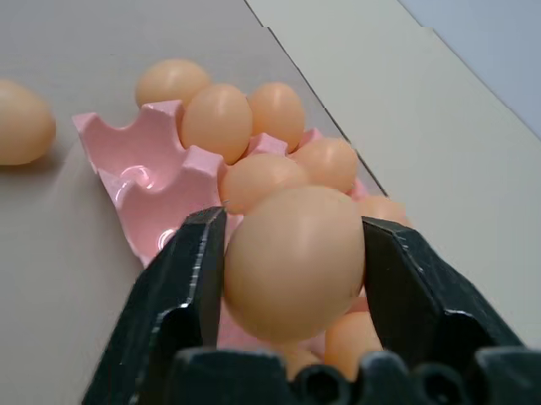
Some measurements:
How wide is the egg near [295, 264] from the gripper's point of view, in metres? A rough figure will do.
About 0.04 metres.
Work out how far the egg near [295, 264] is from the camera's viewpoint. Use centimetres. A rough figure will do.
About 8 centimetres.
